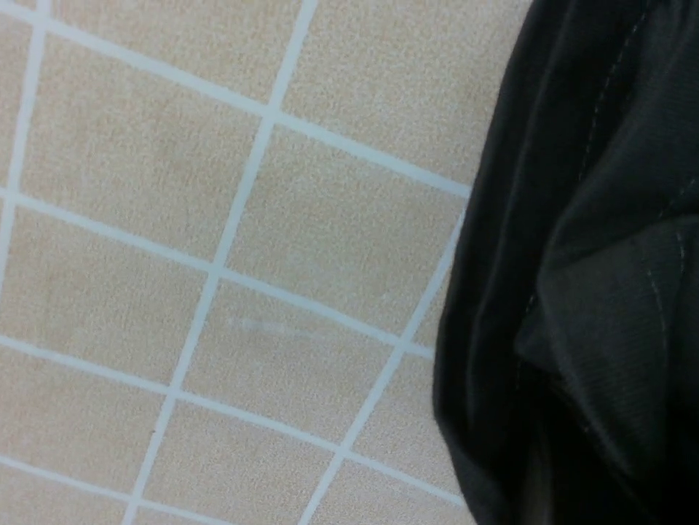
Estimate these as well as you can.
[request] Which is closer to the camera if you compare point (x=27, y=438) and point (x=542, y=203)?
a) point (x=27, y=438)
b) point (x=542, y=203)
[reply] b) point (x=542, y=203)
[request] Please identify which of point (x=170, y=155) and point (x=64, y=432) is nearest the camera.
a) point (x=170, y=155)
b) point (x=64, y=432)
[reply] a) point (x=170, y=155)
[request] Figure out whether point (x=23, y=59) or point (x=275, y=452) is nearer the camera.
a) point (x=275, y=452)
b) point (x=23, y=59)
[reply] b) point (x=23, y=59)
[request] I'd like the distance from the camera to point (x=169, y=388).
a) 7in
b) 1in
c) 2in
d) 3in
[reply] a) 7in
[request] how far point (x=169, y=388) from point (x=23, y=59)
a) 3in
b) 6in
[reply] a) 3in
